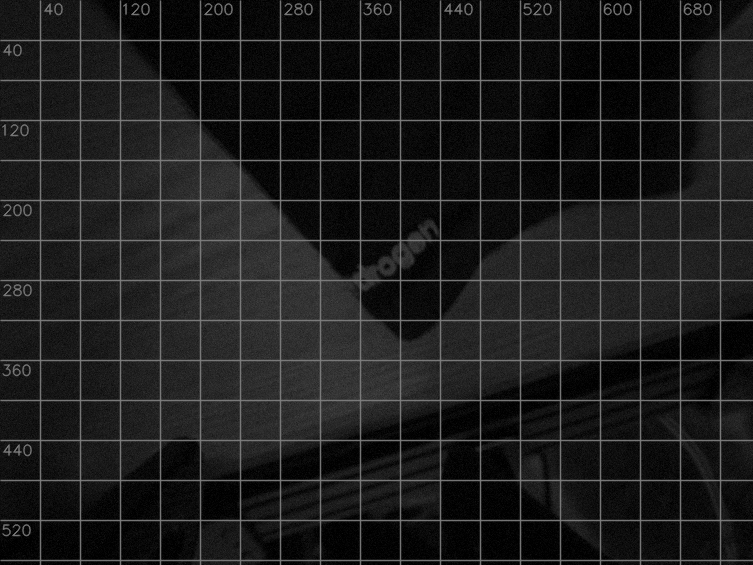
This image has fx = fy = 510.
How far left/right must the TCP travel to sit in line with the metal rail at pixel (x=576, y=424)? right by 15.7 centimeters
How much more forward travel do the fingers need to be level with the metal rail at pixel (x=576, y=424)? ~17.5 centimeters
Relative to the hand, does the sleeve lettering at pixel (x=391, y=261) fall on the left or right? right
